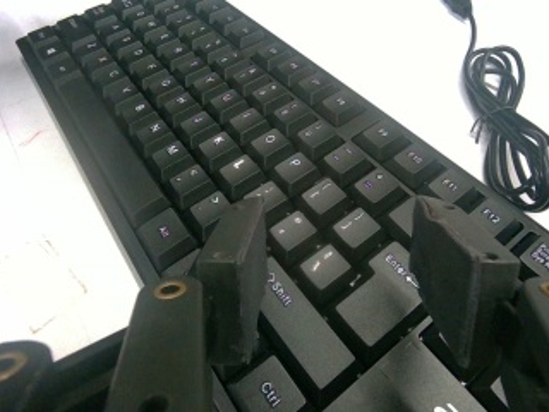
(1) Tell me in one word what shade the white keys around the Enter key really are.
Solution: Black
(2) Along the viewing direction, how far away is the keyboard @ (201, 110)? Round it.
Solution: 0.19 m
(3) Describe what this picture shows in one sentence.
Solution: A black computer keyboard with a coiled cable beside it lies on a white surface, with the two dark fingers of a gripper in the foreground.
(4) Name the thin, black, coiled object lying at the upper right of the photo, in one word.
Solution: Cable
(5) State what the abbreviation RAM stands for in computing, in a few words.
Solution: Random access memory
